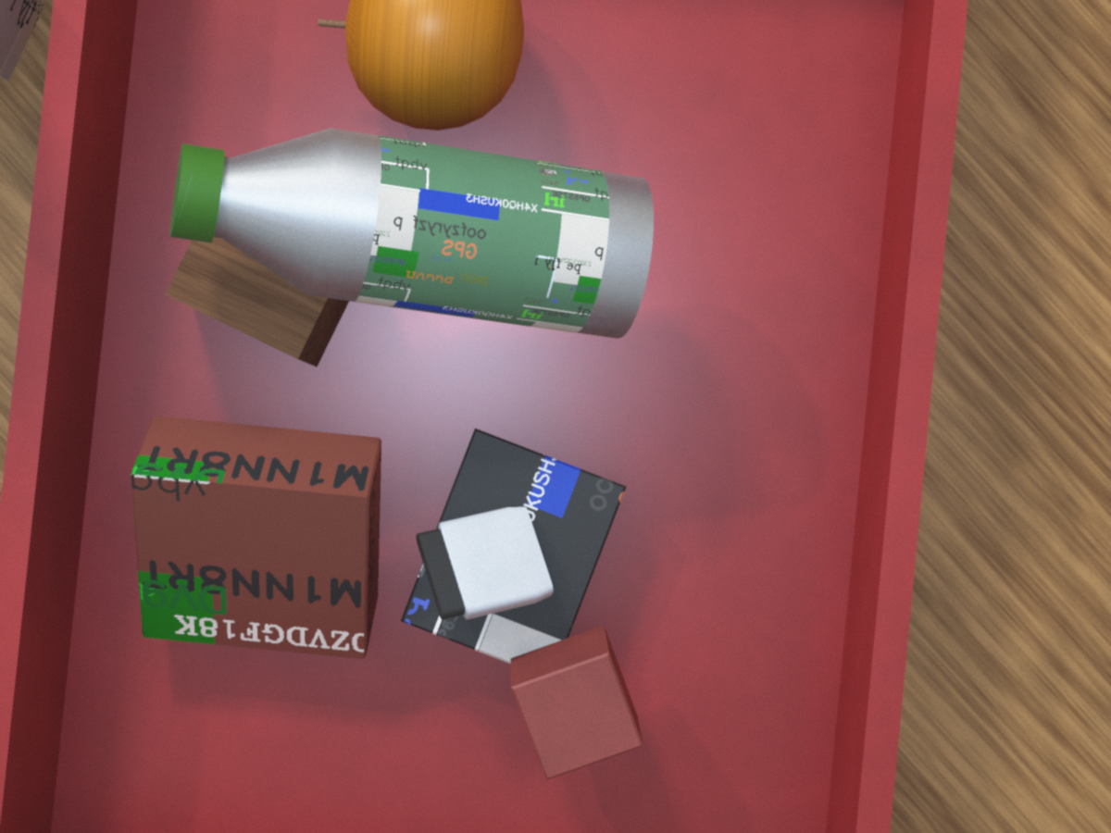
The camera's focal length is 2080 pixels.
How wide does the hand have to open to take the box at (257,536) (millimetres)?
82 millimetres.
Determine whether the bottle at (429,228) is narrower than 100 millimetres. (yes/no)
Yes.
Ignore everything else; how wide is the block at (575,702) (millimetres)?
36 millimetres.
Am I right that the plug at (484,564) is wider than 80 millimetres? (yes/no)
No.
Guess how far the block at (575,702) is from the lens. Report lengths in millimetres.
688 millimetres.
How much does the bottle at (429,228) measure along its longest side (millimetres)?
152 millimetres.
